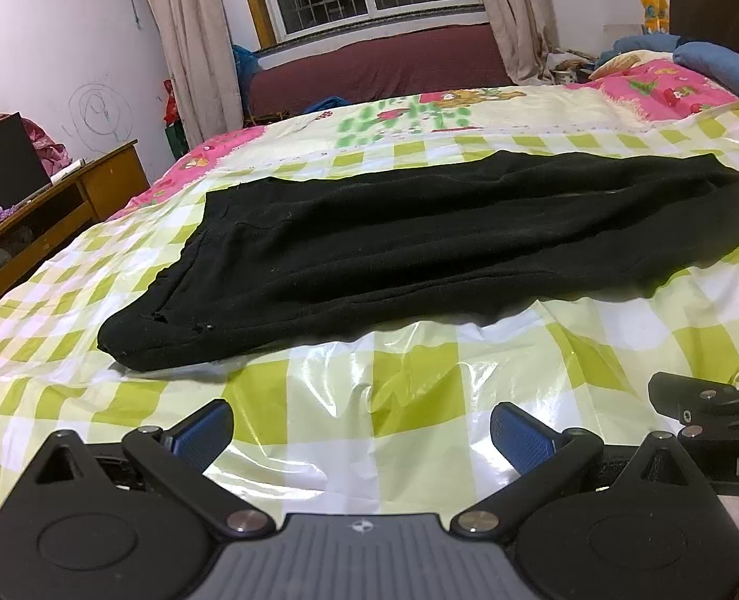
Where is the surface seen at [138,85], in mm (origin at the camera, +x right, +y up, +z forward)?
(-1438, 1362, 1887)

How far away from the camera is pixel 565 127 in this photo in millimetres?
654

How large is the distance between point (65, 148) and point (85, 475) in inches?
85.34

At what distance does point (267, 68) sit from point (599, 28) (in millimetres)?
2055

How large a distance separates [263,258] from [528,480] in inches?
12.70

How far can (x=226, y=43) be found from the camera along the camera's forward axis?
1.947 metres

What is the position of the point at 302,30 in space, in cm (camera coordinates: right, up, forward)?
(-42.9, 177.2, 211.4)

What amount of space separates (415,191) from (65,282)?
24.58 inches

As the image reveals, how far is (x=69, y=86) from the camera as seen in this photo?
4.550 feet

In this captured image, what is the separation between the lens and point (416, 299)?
256mm

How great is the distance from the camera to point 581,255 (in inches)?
11.04

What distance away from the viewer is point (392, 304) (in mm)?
257

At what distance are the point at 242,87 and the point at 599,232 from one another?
2439 mm

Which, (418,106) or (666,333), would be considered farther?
(418,106)

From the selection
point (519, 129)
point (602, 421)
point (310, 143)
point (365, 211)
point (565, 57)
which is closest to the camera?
point (602, 421)

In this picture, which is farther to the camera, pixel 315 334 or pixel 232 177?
pixel 232 177

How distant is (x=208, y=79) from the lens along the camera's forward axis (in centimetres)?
201.0

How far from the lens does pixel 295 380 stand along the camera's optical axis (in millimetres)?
238

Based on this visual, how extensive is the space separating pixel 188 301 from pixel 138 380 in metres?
0.082

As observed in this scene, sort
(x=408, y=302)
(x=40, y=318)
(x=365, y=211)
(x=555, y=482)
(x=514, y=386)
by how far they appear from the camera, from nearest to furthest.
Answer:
(x=555, y=482) → (x=514, y=386) → (x=408, y=302) → (x=365, y=211) → (x=40, y=318)

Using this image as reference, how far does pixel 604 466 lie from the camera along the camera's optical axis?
3.19 inches

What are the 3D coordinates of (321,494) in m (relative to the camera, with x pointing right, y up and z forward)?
(-0.024, -0.096, 0.177)

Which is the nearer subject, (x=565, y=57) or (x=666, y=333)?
(x=666, y=333)
